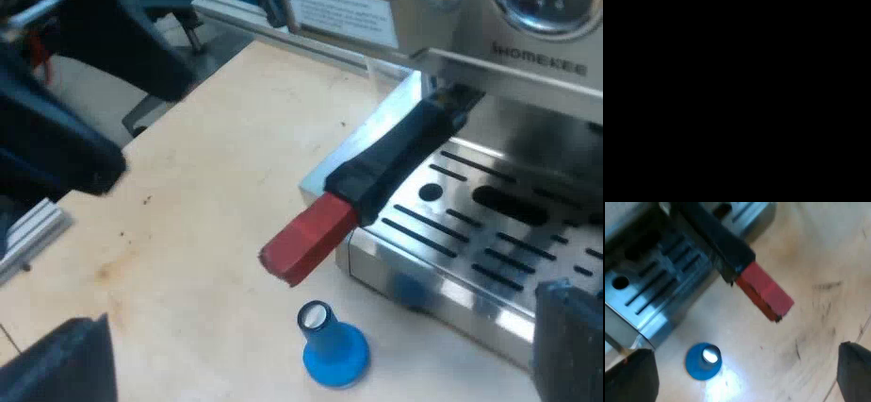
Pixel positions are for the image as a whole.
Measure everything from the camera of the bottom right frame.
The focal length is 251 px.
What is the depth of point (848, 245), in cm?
49.5
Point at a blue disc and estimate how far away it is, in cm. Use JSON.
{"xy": [703, 361], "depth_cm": 28.9}
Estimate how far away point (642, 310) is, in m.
0.299
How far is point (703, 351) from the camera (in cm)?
29.0
